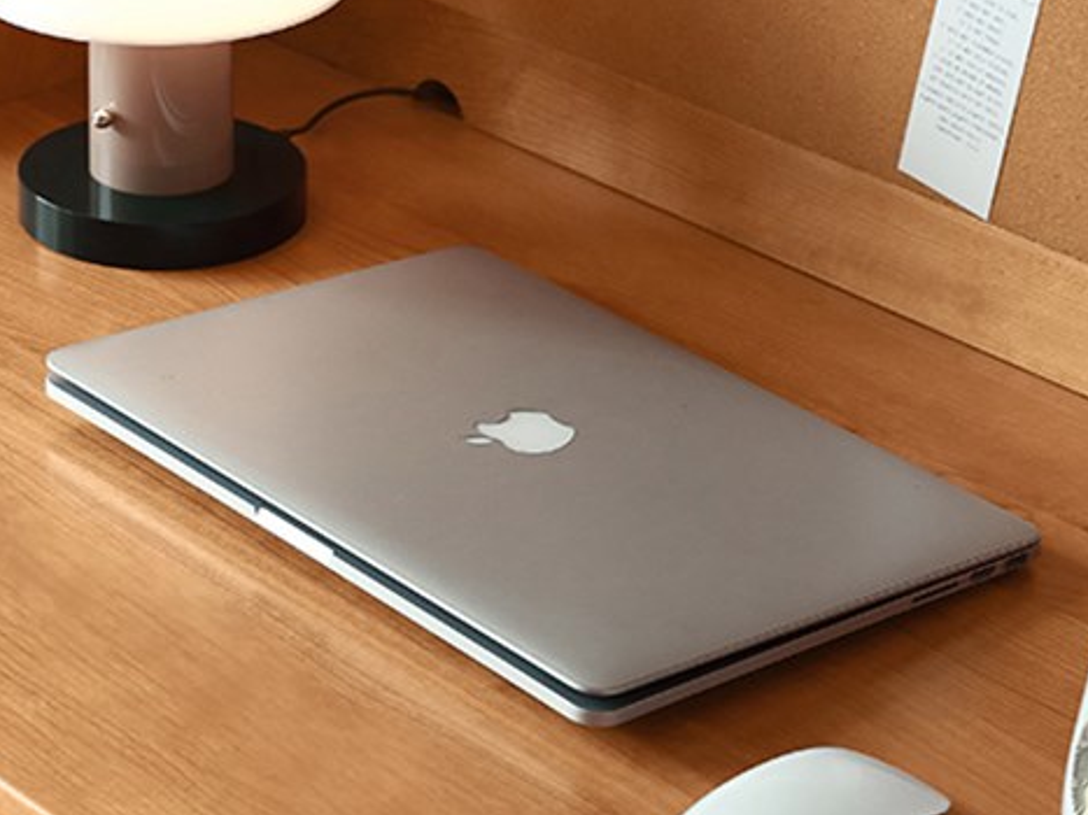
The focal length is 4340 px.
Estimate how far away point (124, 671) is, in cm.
164.9
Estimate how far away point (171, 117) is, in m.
1.96
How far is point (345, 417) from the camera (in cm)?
178.1
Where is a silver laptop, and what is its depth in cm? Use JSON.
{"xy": [537, 478], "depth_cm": 173.6}
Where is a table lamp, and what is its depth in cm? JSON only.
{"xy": [157, 3], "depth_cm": 190.4}
